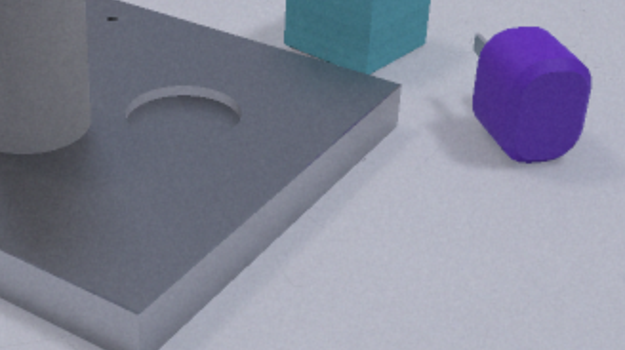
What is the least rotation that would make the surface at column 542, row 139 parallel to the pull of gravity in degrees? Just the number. 0
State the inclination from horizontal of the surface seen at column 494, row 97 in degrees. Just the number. 90
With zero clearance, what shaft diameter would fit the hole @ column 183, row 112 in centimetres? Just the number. 3.5
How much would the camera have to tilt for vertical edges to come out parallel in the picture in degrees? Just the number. 32
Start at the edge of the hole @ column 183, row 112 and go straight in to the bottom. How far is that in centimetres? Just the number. 0.3
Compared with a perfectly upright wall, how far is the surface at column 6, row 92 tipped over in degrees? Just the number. 0
